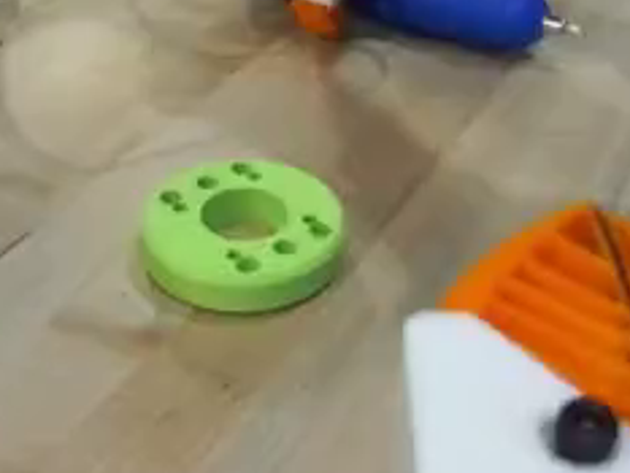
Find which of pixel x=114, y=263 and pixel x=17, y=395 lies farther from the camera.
pixel x=114, y=263

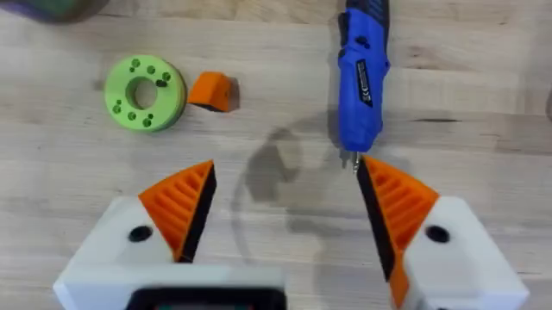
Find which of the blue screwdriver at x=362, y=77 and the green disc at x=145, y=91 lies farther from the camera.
the green disc

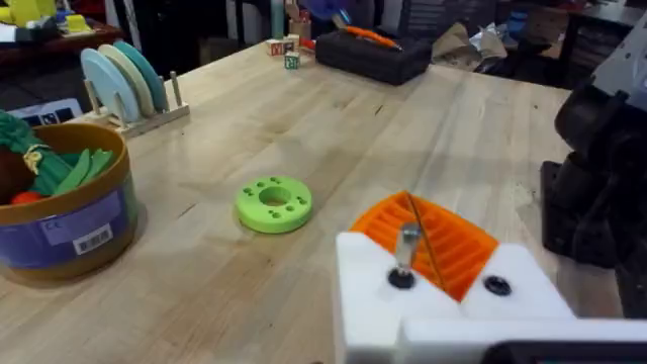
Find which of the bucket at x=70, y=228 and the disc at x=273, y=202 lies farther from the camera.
the disc

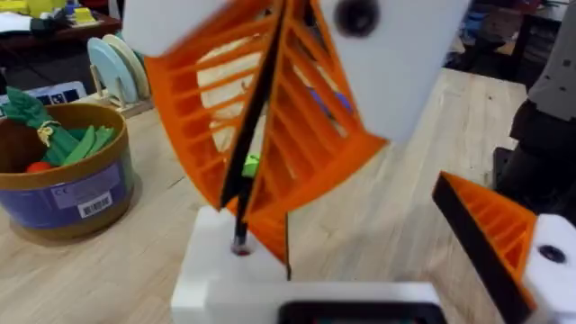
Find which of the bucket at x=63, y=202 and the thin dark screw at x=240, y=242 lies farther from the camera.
the bucket

